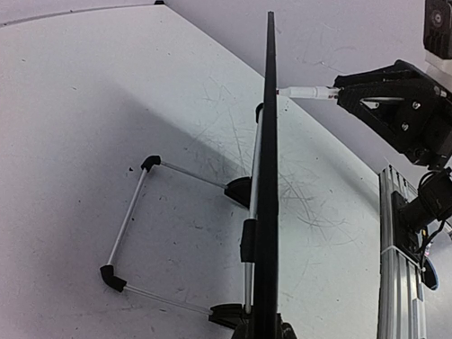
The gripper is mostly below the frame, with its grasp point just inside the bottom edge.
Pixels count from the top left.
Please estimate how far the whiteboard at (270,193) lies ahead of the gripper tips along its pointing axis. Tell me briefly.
Looks like 1.5 cm.

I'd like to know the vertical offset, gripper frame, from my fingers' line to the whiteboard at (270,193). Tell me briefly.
4.5 cm up in the wrist view.

